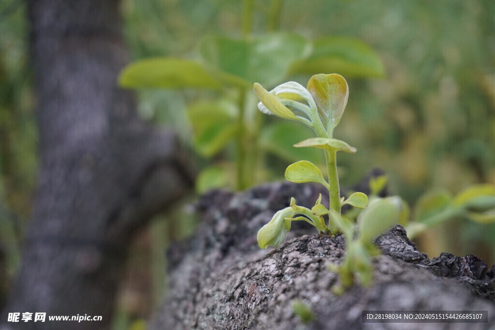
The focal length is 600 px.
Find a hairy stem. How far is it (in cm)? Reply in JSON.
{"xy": [241, 142], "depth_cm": 36.9}
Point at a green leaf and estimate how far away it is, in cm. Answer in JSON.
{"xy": [253, 57], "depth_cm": 32.5}
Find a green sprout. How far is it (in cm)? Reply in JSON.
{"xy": [324, 124], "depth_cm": 21.6}
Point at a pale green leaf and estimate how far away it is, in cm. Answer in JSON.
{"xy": [166, 74], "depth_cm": 33.4}
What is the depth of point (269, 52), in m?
0.33
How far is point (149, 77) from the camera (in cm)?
33.8
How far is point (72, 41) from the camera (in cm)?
47.6
